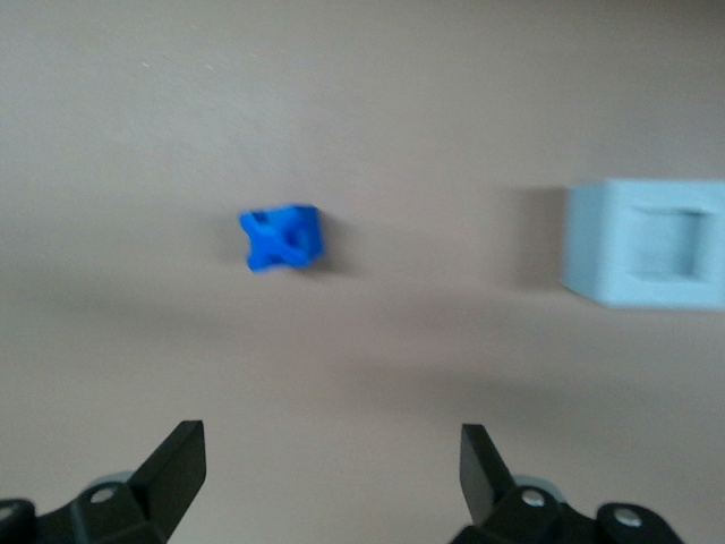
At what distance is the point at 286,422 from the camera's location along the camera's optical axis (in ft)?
1.416

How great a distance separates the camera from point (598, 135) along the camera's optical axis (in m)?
0.377

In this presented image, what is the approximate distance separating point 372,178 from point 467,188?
0.281 feet

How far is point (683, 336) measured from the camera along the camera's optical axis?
1.302ft

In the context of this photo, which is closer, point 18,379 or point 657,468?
point 657,468

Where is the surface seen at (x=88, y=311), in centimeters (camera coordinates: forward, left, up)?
(42.9, 27.6, -3.8)

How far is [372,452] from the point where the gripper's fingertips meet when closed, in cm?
30.3

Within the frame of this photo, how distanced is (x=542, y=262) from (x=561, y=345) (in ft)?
0.264

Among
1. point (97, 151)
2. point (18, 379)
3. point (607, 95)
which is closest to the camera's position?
point (607, 95)

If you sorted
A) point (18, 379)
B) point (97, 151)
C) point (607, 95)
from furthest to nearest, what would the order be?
point (18, 379)
point (97, 151)
point (607, 95)

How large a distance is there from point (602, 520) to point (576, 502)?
0.402 m

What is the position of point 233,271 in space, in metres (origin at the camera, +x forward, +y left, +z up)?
(0.414, 0.127, 0.001)

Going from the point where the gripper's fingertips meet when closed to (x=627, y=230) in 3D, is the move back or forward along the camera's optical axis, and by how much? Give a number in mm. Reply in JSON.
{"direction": "forward", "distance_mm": 156}

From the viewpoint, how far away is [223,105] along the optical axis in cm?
39.4

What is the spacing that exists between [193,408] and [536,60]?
45.6 cm

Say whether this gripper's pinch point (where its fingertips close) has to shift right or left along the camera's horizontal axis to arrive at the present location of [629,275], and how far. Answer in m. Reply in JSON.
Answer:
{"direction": "right", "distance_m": 0.202}

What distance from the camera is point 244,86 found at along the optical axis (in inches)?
15.39

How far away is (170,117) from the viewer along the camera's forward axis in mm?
399

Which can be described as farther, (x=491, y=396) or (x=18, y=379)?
(x=18, y=379)

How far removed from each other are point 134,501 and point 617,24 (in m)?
0.456

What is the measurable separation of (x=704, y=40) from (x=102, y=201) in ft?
1.806

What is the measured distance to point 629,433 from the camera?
41.2 centimetres

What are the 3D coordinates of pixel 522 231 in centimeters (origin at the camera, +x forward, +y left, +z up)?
(39.2, -14.0, 3.7)

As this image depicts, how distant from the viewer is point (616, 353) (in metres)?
0.403

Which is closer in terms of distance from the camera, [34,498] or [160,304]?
[160,304]

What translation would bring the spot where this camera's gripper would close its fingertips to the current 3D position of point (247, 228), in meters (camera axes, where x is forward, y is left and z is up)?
(0.172, 0.080, 0.087)

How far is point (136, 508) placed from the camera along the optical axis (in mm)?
99
